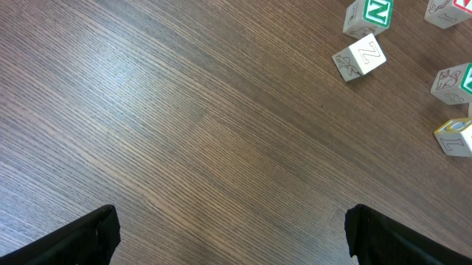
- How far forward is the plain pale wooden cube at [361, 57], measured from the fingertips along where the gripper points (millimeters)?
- Something like 162 millimeters.
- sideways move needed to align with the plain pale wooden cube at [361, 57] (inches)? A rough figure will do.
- About 5 inches right, I think.
